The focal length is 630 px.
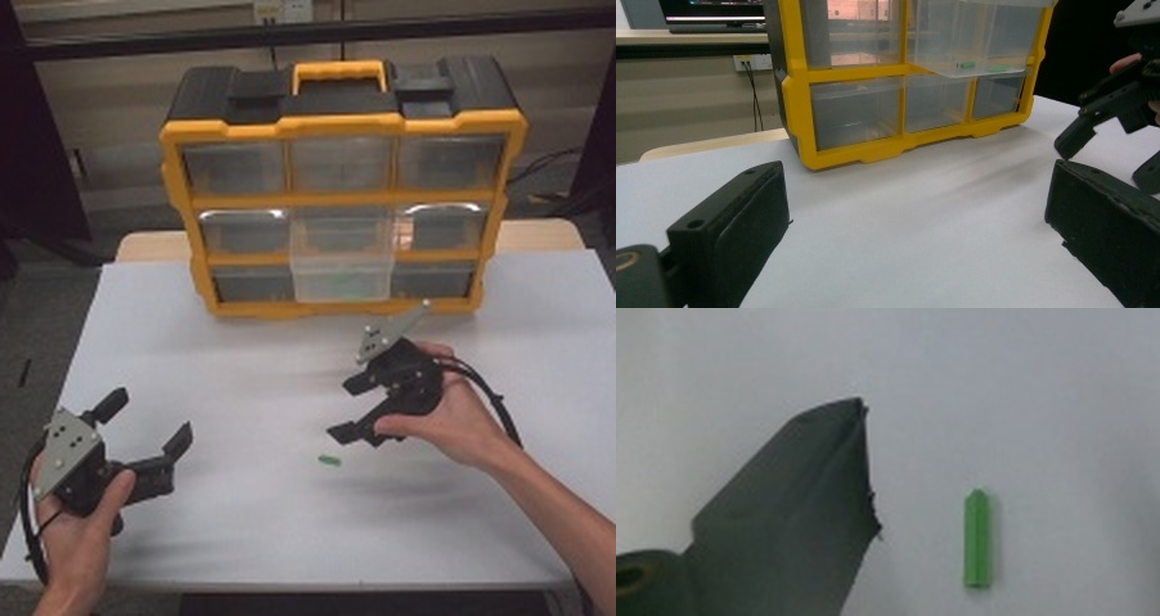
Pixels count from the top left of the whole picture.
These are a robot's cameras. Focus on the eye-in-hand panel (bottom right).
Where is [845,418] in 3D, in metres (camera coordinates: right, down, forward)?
(-0.006, -0.007, 0.096)

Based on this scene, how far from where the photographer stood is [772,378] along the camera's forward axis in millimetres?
213

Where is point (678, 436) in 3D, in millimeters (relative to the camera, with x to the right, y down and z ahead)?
(-65, -9, 216)

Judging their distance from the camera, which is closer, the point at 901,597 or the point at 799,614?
the point at 799,614

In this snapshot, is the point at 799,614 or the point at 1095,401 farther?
the point at 1095,401

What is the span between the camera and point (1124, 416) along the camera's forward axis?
16.8 cm

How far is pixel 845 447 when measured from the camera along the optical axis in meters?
0.090

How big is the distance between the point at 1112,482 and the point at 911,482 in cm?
5.7

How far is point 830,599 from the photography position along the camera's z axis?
87 millimetres

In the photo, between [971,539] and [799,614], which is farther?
[971,539]

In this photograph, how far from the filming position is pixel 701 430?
0.214 metres

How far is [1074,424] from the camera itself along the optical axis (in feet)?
0.566

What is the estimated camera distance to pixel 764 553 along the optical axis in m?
0.070

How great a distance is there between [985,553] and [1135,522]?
0.040m

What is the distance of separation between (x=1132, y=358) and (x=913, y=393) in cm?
6.7

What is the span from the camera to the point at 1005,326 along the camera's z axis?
7.59 inches
